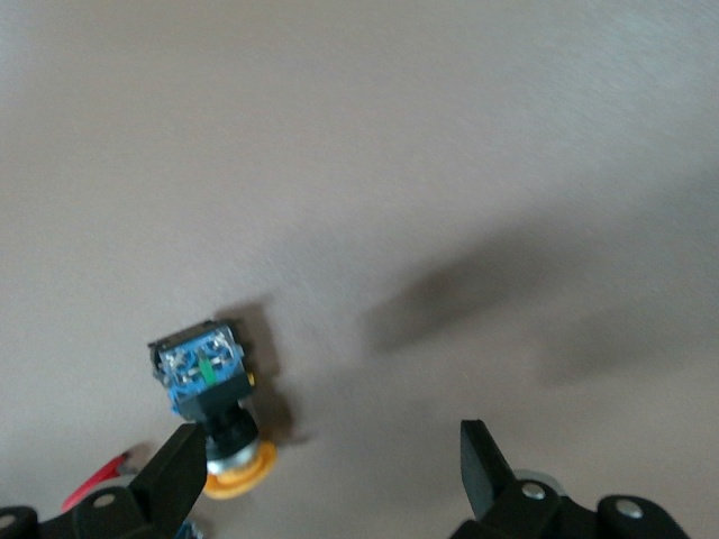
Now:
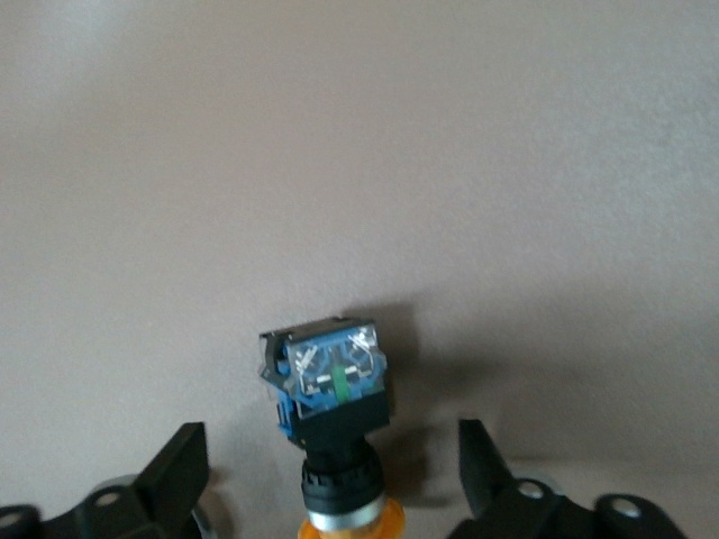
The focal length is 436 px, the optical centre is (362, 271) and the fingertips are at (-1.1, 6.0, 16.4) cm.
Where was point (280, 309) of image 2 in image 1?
[169, 316]
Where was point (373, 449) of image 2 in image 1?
[246, 411]
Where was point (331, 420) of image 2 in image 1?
[205, 399]
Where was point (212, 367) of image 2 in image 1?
[128, 367]
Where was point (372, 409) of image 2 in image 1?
[236, 385]
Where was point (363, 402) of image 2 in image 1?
[228, 382]
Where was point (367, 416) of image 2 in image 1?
[234, 390]
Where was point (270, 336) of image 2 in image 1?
[153, 345]
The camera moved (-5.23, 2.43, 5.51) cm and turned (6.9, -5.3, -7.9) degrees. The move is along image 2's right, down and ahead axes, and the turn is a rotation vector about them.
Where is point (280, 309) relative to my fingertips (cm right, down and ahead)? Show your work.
Same point in image 1: (169, 316)
Lens distortion: small
Corrected for the turn = (169, 316) rotated by (-6.9, 5.3, 7.9) degrees = (205, 343)
Disparity in x = 205 − 280 = -75 px
Pixels from centre = 205 − 362 = -157 px
Depth = (focal length × move right − pixels from centre × move ahead) / disparity = (436 × (-5.23) − (-157) × 5.51) / (-75) = (-2280.28 − (-865.07)) / (-75) = -1415.21 / (-75) = 18.9 cm
Right of the camera = (x − centre x) × depth / focal length = (280 − 362) × 18.9 / 436 = -3.6 cm
Down from the camera = (y − centre y) × depth / focal length = (309 − 271) × 18.9 / 436 = 1.6 cm
Offset = (right, down, depth) − fingertips = (-3.6, 1.6, 18.9) − (-1.1, 6.0, 16.4) = (-2.5, -4.4, 2.5) cm
Would closing now pinch that exact spot? no
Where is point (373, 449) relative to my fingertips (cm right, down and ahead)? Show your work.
Same point in image 1: (246, 411)
Lens distortion: small
Corrected for the turn = (246, 411) rotated by (-6.9, 5.3, 7.9) degrees = (262, 452)
Disparity in x = 262 − 373 = -111 px
Pixels from centre = 262 − 362 = -100 px
Depth = (focal length × move right − pixels from centre × move ahead) / disparity = (436 × (-5.23) − (-100) × 5.51) / (-111) = (-2280.28 − (-551)) / (-111) = -1729.28 / (-111) = 15.6 cm
Right of the camera = (x − centre x) × depth / focal length = (373 − 362) × 15.6 / 436 = 0.4 cm
Down from the camera = (y − centre y) × depth / focal length = (449 − 271) × 15.6 / 436 = 6.4 cm
Offset = (right, down, depth) − fingertips = (0.4, 6.4, 15.6) − (-1.1, 6.0, 16.4) = (1.5, 0.4, -0.8) cm
Would closing now pinch that exact spot? yes
